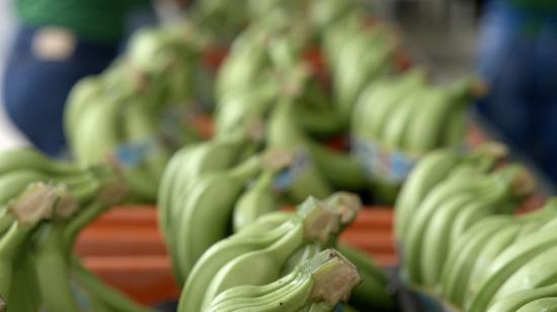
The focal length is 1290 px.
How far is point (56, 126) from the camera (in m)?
2.85
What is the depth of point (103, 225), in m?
1.84
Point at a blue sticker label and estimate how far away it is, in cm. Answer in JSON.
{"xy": [382, 161], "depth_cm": 200.8}
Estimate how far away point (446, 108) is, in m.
1.96
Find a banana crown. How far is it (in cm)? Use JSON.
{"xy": [42, 204], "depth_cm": 136.8}
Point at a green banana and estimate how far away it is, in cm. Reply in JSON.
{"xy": [210, 211], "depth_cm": 151.7}
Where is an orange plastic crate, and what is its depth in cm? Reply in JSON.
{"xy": [149, 257], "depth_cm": 175.1}
